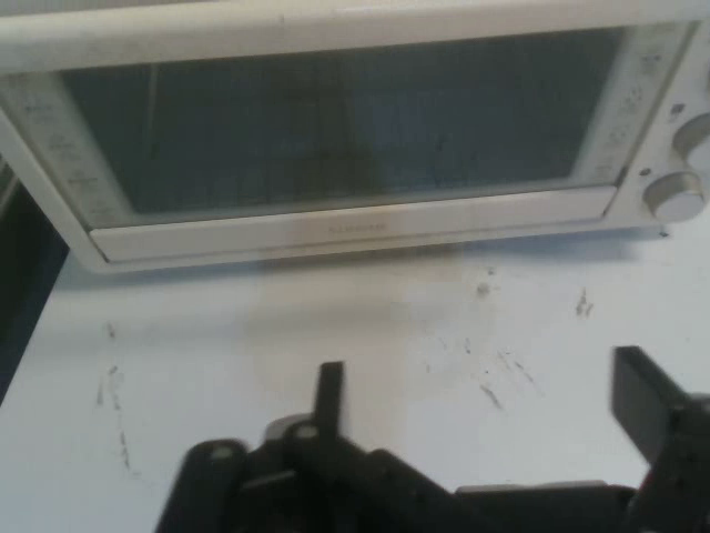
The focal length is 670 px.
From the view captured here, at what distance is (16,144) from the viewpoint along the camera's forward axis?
38.1 centimetres

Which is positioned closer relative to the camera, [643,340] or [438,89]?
[438,89]

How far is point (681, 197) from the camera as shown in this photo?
0.460 meters

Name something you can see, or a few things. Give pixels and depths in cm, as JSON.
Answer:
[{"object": "oven", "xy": [344, 133], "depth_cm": 40.4}]

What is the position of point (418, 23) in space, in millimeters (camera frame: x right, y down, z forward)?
(27, -106, 294)

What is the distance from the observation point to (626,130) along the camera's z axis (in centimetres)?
42.6

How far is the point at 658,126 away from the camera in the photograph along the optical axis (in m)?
0.415

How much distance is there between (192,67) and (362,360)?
0.250 meters

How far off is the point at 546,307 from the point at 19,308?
1.357 feet

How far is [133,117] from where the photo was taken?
1.223ft

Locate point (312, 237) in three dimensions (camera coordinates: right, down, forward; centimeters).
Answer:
(-3.2, -2.1, 49.4)

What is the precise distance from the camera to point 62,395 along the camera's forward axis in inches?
19.34

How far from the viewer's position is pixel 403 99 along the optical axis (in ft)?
1.255

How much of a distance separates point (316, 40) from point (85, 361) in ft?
1.068

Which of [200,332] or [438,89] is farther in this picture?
[200,332]

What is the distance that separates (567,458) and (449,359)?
0.104 metres

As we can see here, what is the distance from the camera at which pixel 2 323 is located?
0.524 metres

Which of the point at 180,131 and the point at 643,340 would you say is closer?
the point at 180,131
